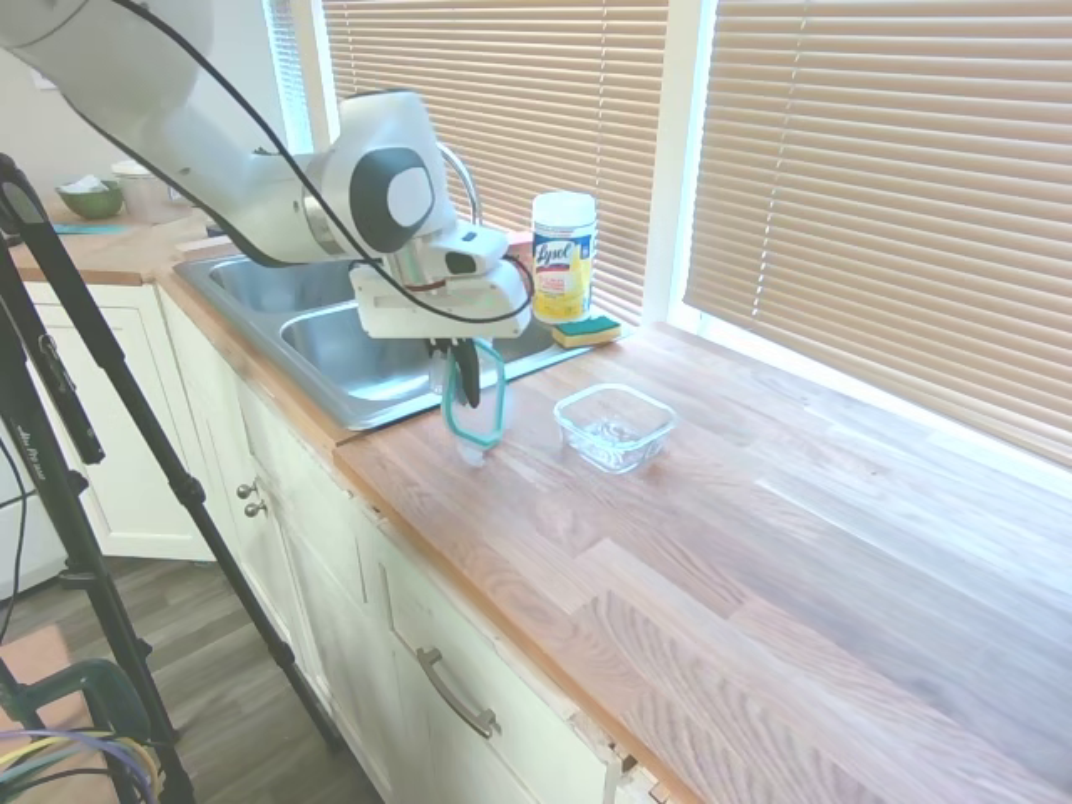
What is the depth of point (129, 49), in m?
0.355
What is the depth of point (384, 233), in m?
0.559
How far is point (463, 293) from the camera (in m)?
0.696
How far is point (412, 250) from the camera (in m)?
0.654
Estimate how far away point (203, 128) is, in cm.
52.1
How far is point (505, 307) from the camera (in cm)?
68.1
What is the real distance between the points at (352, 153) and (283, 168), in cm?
6.8
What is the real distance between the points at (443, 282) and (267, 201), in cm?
18.7
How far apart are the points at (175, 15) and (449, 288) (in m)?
0.362
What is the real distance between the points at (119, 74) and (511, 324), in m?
0.398
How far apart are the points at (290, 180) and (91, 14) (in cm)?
22.5
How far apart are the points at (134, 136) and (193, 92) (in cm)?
6.9
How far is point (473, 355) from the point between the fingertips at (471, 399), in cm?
6.1
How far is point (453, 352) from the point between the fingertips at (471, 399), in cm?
7.3
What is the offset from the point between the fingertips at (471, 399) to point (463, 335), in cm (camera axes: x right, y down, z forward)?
-0.3, -7.0, -6.7
